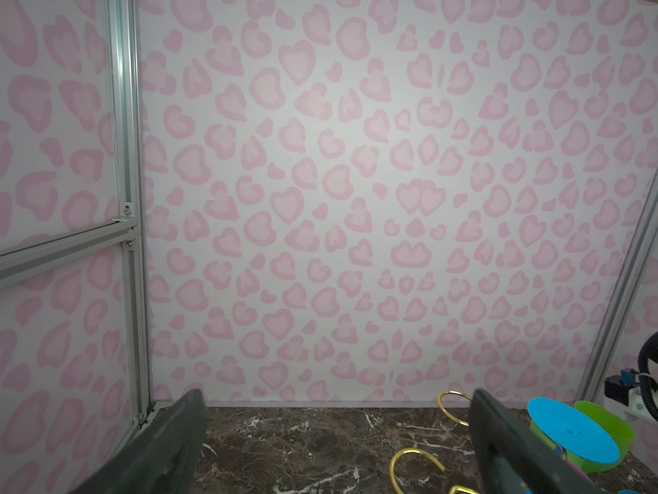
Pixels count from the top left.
the back wall at (x=377, y=192) → the spot at (x=544, y=55) length: 0.457 meters
the spot at (x=522, y=308) distance from viewpoint: 0.726 meters
the back wall at (x=377, y=192) distance to camera: 0.624 meters
the spot at (x=544, y=55) depth (from camera): 0.594 meters
distance the spot at (x=130, y=327) to the spot at (x=522, y=308): 0.944 meters
the spot at (x=586, y=286) depth: 0.729 meters
the spot at (x=406, y=341) depth value: 0.710 meters
